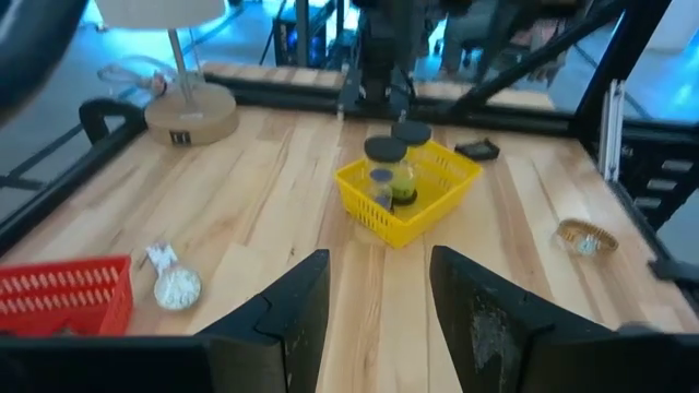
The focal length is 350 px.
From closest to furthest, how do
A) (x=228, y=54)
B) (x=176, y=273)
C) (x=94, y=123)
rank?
1. (x=176, y=273)
2. (x=94, y=123)
3. (x=228, y=54)

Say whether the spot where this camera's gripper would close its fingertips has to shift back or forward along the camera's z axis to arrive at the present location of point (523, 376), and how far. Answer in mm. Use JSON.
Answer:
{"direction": "back", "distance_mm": 49}

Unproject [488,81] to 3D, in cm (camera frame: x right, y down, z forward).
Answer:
(22.3, -19.3, 57.3)

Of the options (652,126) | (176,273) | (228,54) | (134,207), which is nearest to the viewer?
(176,273)

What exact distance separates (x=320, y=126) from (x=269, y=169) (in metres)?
0.145

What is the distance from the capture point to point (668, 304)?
36.6 centimetres

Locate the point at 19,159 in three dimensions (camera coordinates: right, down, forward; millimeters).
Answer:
(-1772, -213, 1865)

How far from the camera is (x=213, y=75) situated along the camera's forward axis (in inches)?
27.88

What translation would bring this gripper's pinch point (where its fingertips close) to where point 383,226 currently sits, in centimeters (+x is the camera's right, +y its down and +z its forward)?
(2.5, 1.0, 27.9)

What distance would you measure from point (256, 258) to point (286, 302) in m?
0.333

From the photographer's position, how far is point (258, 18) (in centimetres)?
388.7

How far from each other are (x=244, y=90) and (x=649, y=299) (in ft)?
2.203

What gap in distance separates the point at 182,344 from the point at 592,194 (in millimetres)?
587

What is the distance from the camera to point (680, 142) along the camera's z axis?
1.906ft

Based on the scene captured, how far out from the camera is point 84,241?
39.1cm

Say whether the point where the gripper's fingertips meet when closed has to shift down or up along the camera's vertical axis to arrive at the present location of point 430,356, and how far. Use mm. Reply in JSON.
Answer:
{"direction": "down", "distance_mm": 120}

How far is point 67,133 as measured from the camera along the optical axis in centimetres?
205.9

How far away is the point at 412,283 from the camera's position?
37.1cm

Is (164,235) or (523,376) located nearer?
(523,376)

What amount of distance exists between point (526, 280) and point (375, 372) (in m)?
0.197

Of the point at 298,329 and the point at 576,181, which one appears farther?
the point at 576,181

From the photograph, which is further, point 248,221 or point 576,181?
point 576,181

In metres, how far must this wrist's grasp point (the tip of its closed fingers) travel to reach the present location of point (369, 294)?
0.260

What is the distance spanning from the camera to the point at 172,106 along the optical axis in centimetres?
56.3

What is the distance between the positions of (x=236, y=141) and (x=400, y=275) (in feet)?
1.123

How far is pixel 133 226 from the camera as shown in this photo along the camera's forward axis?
0.411 meters

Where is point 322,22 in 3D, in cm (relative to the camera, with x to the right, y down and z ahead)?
(-20.2, -124.0, 245.7)
